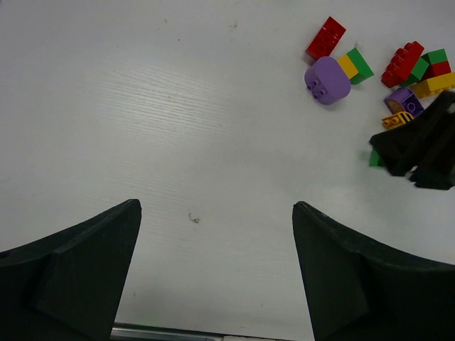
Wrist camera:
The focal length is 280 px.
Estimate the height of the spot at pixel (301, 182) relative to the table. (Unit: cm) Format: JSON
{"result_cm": 0.0}
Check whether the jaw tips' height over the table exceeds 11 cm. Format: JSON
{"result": true}
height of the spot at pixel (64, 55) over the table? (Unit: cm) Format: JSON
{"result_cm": 0.0}
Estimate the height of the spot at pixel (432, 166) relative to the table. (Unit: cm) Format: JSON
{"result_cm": 13.2}
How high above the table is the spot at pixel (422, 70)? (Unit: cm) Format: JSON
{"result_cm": 3.0}
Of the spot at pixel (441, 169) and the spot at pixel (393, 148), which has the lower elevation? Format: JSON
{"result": "spot at pixel (393, 148)"}
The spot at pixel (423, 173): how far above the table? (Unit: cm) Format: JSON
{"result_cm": 12.6}
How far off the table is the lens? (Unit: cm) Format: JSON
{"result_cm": 36.3}
